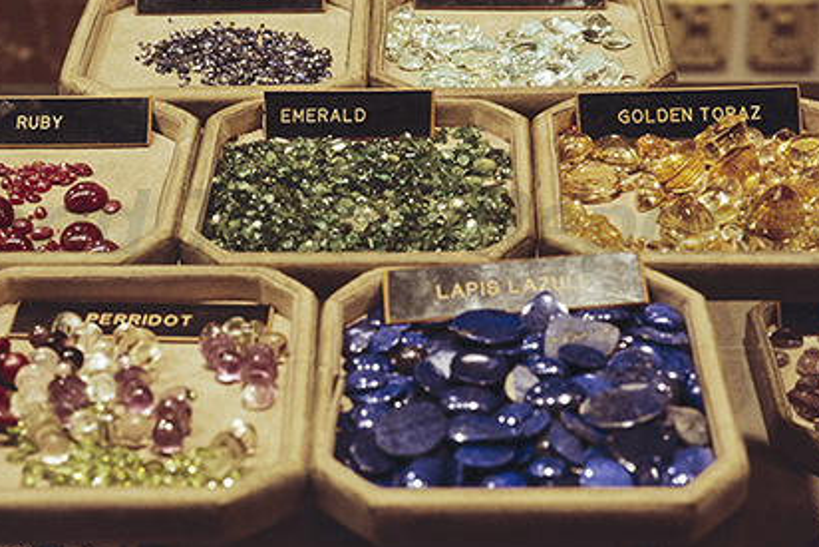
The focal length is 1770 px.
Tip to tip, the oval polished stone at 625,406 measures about 0.03 metres.
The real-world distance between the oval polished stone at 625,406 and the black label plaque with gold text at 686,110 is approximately 0.23 metres.
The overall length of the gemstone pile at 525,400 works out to 0.14 metres.
